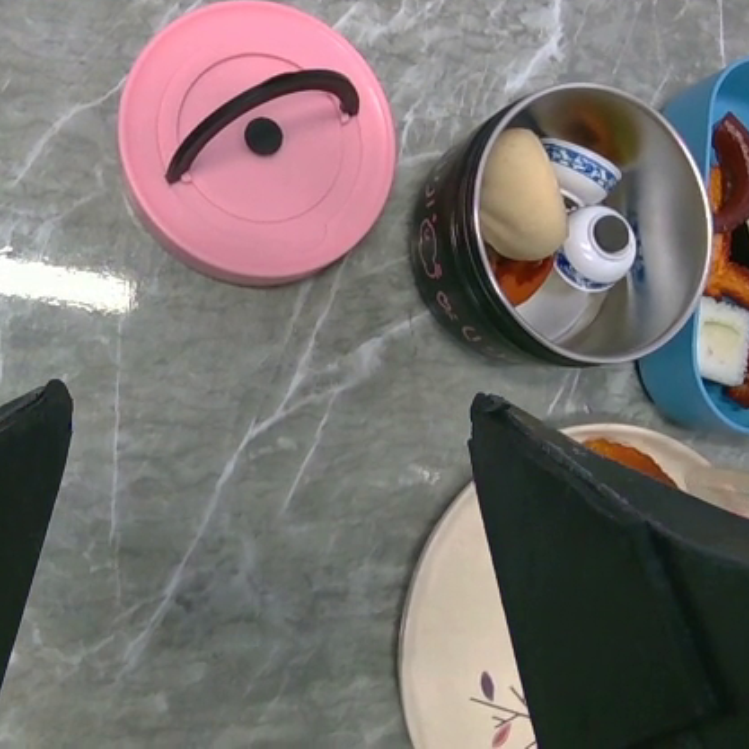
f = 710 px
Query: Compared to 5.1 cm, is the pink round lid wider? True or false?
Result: true
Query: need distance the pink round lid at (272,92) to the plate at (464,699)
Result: Looks like 27.6 cm.
